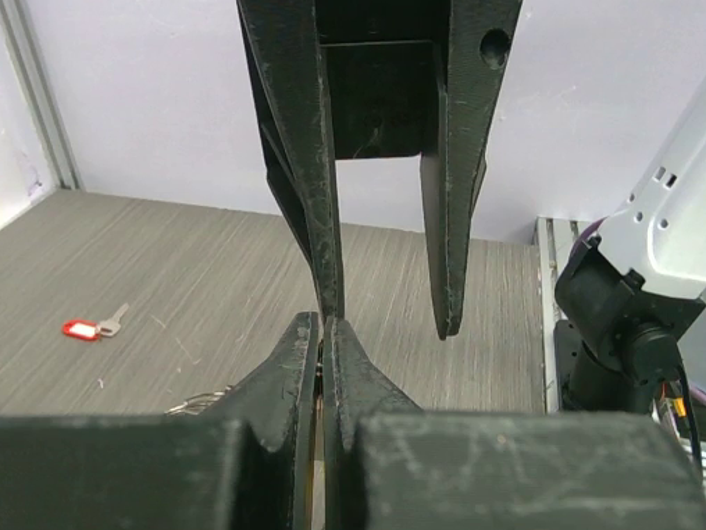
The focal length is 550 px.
Measured from the camera, the surface at (79,273) is 64 cm away.
The camera is separated from the surface at (488,224) by 76 cm.
The distance from the surface at (181,85) to the surface at (614,91) is 54 cm.
The surface at (614,91) is more remote from the camera than the surface at (450,285) by 47 cm.
Seen from the camera, the surface at (678,141) lies at a depth of 34 cm.
The distance separating the surface at (31,302) and the surface at (678,141) is roughly 63 cm.
